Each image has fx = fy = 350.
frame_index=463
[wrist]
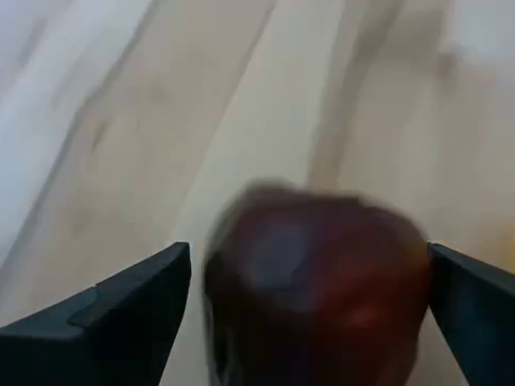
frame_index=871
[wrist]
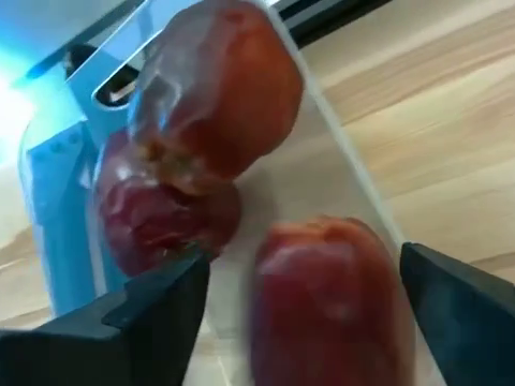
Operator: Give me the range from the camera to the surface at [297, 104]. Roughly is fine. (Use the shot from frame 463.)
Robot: about 6 inches
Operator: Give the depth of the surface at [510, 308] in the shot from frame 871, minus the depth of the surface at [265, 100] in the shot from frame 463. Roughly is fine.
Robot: -4 inches
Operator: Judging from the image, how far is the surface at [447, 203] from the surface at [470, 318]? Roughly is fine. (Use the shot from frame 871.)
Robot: about 4 inches
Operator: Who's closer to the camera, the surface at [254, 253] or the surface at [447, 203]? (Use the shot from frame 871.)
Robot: the surface at [447, 203]
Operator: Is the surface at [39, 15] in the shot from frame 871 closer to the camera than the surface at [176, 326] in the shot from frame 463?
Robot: nope
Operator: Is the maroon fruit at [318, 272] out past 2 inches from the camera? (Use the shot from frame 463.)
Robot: yep
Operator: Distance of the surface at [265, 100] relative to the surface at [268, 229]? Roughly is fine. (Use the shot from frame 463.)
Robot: about 4 inches
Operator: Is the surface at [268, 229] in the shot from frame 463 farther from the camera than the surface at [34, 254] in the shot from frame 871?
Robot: nope
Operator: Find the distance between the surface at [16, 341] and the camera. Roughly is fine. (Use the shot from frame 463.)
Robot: about 2 inches
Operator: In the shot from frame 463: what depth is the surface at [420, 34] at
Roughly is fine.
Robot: about 7 inches
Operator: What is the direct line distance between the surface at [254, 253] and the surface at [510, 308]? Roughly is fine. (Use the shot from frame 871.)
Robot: about 6 inches
